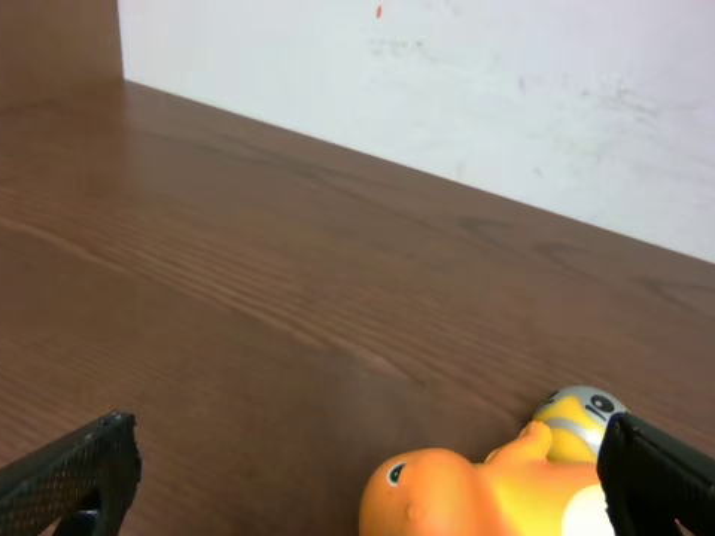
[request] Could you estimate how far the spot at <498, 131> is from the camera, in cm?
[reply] Roughly 57.5 cm.
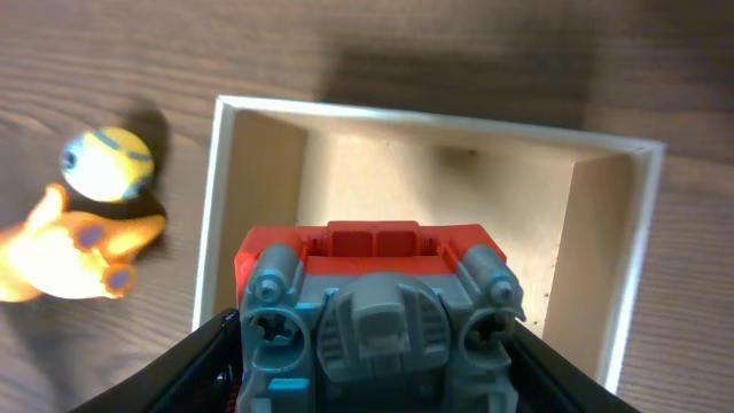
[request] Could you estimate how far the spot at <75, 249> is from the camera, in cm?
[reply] Roughly 26.8 cm.
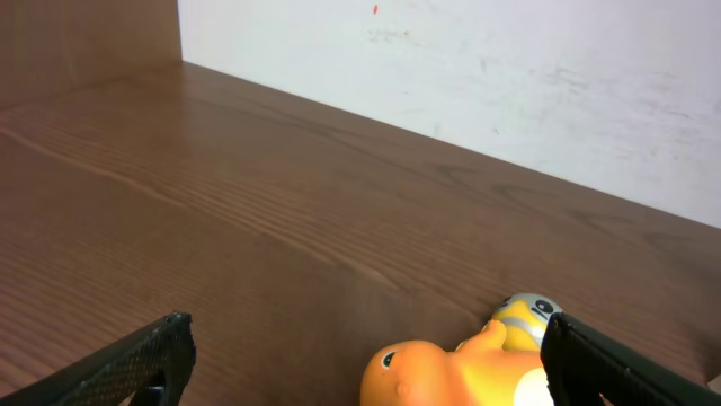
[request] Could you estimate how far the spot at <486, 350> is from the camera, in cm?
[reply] Roughly 23.2 cm.
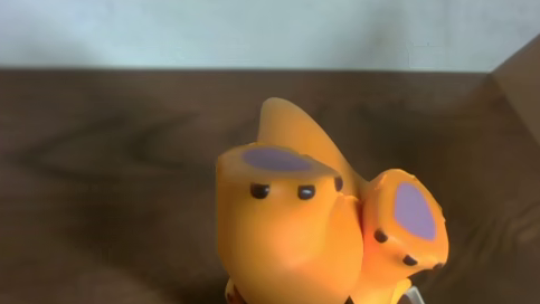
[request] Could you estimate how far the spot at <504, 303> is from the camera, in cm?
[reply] Roughly 46.5 cm.
